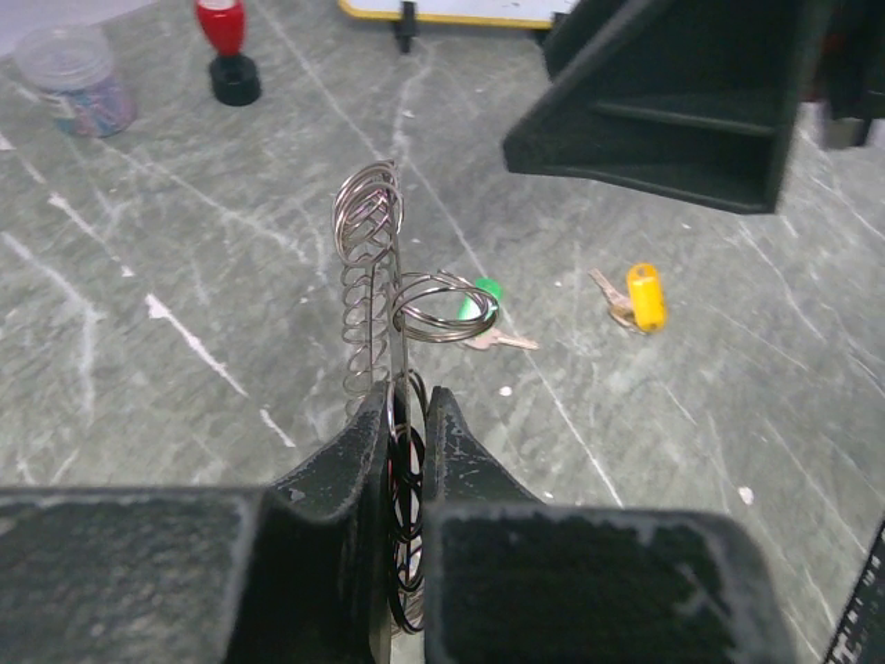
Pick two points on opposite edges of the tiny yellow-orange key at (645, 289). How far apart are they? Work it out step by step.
Real span ≈ 4.7 cm
Endpoints: (640, 265), (654, 331)
Apparent span = √((654 - 640)² + (331 - 265)²) = 67 px
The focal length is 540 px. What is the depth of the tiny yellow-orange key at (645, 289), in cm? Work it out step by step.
Depth = focal length × real span / apparent span = 540 × 4.7 / 67 = 37.9 cm
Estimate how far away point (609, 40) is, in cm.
13.1
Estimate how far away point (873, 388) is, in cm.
38.1
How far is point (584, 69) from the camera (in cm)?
14.0
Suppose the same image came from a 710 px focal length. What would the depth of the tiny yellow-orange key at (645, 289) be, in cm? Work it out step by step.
Depth = focal length × real span / apparent span = 710 × 4.7 / 67 = 49.8 cm
